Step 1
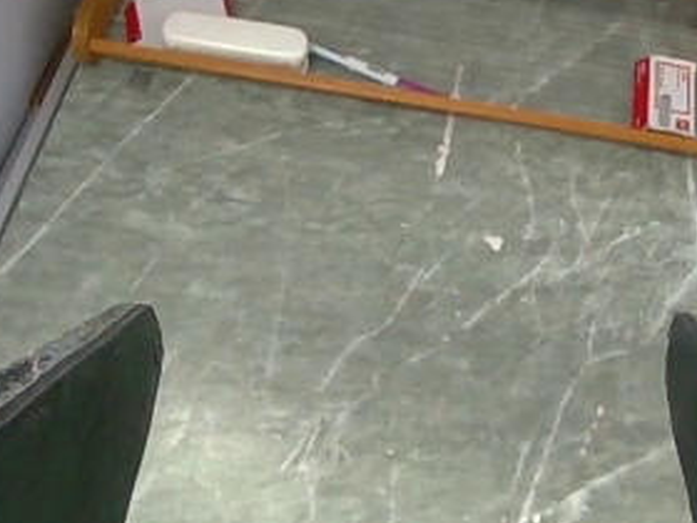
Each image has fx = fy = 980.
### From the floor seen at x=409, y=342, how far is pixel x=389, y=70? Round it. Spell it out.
twenty-two centimetres

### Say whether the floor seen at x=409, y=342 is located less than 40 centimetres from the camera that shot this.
no

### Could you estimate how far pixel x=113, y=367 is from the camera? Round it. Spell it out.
fourteen centimetres

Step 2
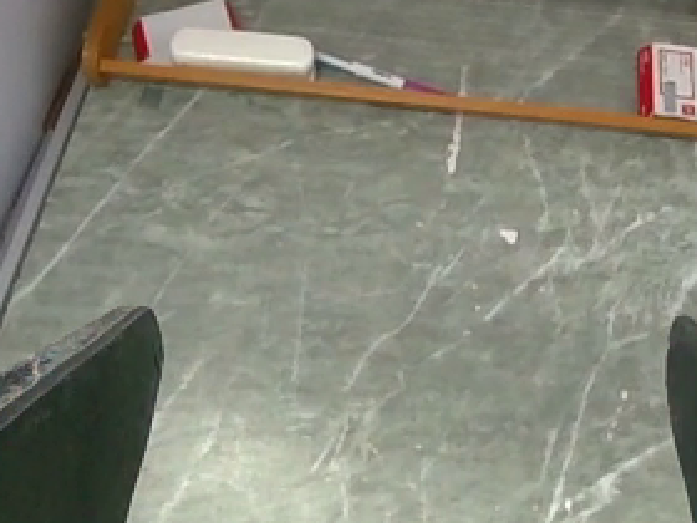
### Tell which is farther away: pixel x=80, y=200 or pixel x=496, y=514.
pixel x=80, y=200

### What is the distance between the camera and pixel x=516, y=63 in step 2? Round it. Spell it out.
seventy-six centimetres

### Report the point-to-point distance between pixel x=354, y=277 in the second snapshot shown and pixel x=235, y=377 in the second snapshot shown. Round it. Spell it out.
ten centimetres

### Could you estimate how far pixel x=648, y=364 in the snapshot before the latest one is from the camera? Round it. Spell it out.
sixty-three centimetres

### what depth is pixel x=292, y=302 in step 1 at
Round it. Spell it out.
sixty-four centimetres

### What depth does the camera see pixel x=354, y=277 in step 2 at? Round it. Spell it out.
sixty-six centimetres

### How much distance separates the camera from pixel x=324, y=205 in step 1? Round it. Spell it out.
sixty-eight centimetres

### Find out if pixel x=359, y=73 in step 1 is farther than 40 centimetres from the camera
yes

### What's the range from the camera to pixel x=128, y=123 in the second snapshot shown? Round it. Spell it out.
seventy-three centimetres

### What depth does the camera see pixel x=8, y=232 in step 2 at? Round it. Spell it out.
sixty-eight centimetres

